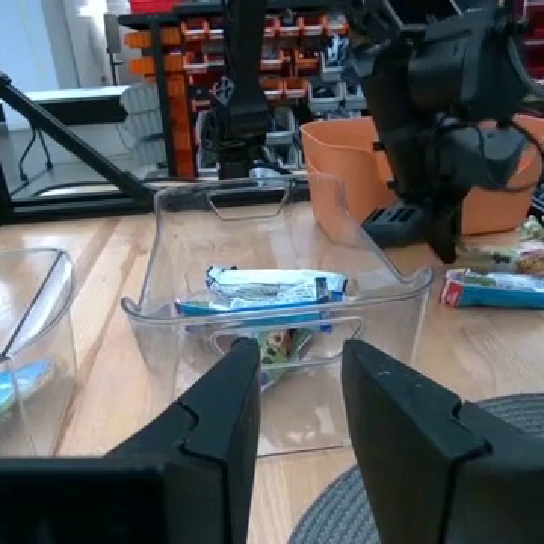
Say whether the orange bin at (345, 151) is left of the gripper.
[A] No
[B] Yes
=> A
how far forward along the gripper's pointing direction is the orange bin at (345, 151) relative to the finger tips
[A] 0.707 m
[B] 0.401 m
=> B
